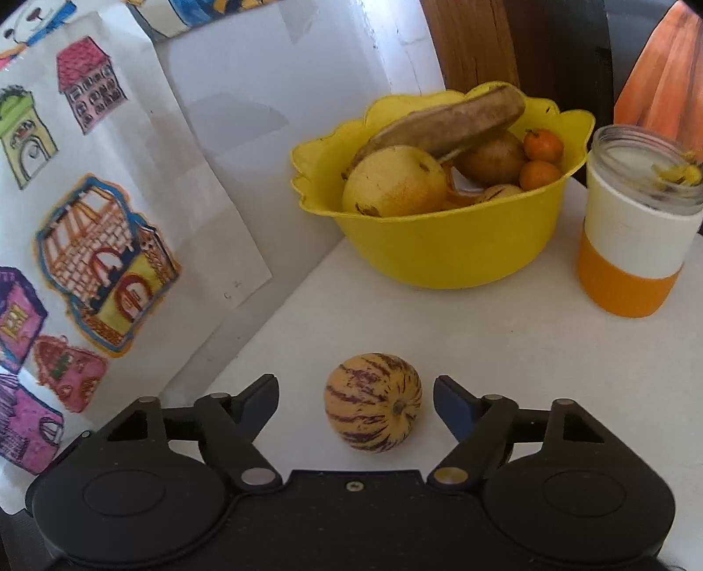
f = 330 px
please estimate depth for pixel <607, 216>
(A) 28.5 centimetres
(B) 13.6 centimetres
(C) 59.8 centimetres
B
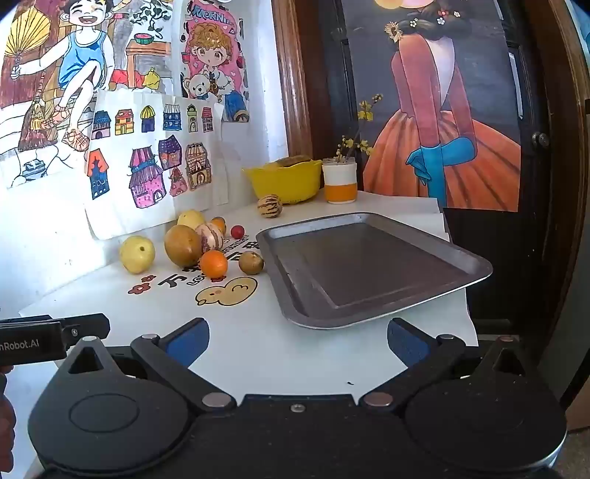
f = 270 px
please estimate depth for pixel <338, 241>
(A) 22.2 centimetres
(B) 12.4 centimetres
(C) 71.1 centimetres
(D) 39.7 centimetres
D
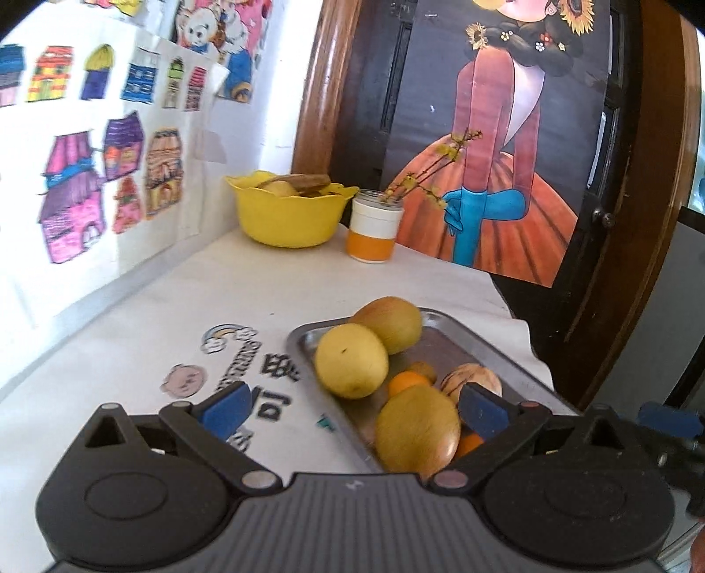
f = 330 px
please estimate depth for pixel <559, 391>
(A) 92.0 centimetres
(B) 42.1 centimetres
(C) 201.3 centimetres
A
